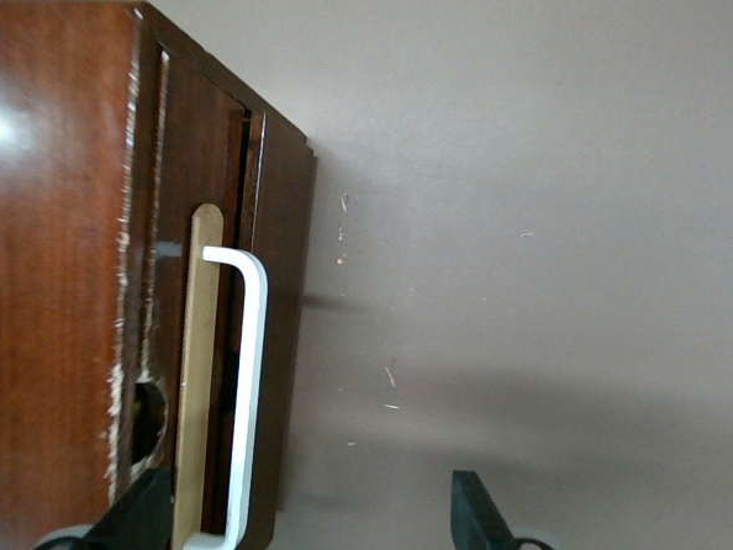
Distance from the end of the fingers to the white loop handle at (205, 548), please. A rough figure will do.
5 in
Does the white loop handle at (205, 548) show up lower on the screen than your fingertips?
yes
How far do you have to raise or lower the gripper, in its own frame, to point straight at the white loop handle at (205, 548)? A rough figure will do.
3 in down
